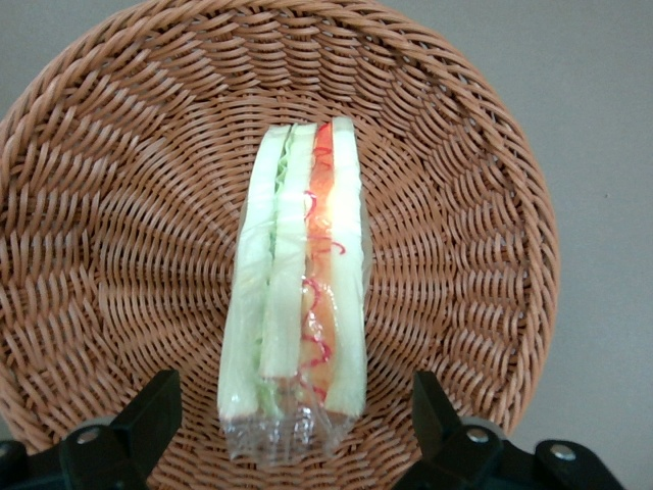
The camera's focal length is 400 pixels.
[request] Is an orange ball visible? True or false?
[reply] False.
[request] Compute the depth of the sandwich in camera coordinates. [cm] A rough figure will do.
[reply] About 14 cm.
